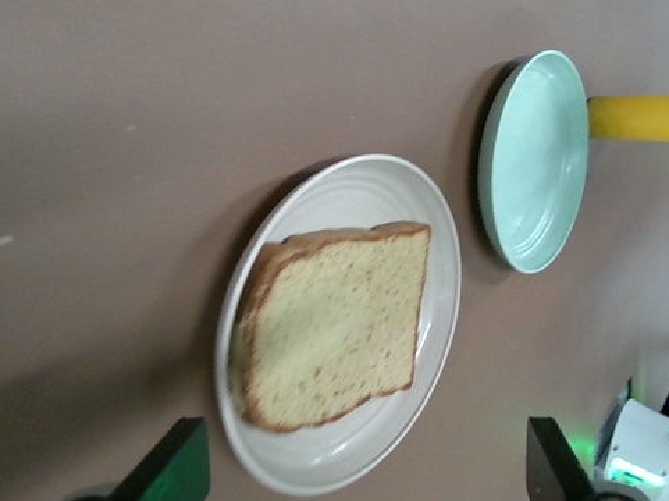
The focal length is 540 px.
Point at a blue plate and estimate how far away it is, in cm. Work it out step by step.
Pixel: (533, 152)
Opposite edges: (516, 268), (550, 51)
Apparent size = √((550 − 516)² + (268 − 51)²) = 220 px
True size ≈ 19.9 cm
Distance from the camera = focal length × true size ÷ apparent size = 540 × 19.9 ÷ 220 = 48.8 cm
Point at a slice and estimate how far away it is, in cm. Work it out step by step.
Pixel: (326, 337)
Opposite edges: (316, 425), (339, 230)
Apparent size = √((339 − 316)² + (425 − 230)²) = 196 px
True size ≈ 11.3 cm
Distance from the camera = focal length × true size ÷ apparent size = 540 × 11.3 ÷ 196 = 31.1 cm
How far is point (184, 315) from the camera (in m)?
0.26
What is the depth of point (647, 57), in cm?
80.7
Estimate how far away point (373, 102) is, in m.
0.34
